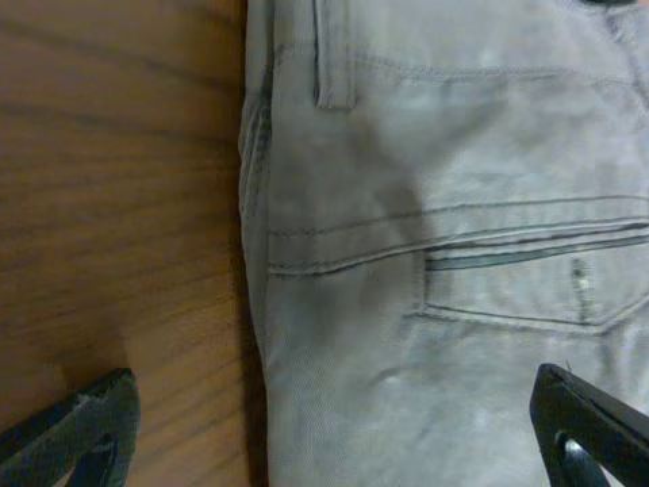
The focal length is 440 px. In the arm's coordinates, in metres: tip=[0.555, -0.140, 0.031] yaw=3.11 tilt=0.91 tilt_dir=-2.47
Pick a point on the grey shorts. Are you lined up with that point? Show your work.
Grey shorts: pixel (487, 195)
Where the gripper would land, going straight down: (277, 388)
Gap right in the image ≈ 0.060 m
Gap up in the image ≈ 0.054 m
Image right, in the arm's axes = (cos(yaw), sin(yaw)) = (cos(3.11), sin(3.11)) = (-1.000, 0.032)
Image up, in the arm's axes = (-sin(yaw), cos(yaw)) = (-0.032, -1.000)
Move = gap right * image right + gap up * image up = 0.060 * (-1.000, 0.032) + 0.054 * (-0.032, -1.000) = (-0.062, -0.052) m
New position = tip + move = (0.555, -0.140) + (-0.062, -0.052) = (0.493, -0.192) m
Distance to move = sqrt((-0.062)^2 + (-0.052)^2) = 0.081 m
Lined up (within 0.02 m)? 0.081 >= 0.02, so no
